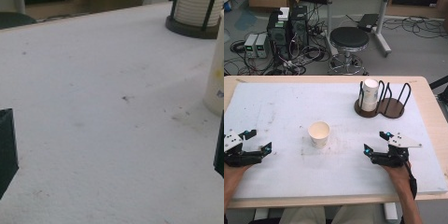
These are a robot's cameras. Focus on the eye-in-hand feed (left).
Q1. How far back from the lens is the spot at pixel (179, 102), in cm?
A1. 25 cm

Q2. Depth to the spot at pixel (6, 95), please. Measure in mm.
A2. 237 mm

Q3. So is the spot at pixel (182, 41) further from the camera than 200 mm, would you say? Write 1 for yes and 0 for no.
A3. 1

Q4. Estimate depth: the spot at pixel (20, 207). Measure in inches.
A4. 6 in

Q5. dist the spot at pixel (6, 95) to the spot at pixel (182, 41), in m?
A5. 0.28 m

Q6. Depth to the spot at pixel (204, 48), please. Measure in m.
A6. 0.39 m

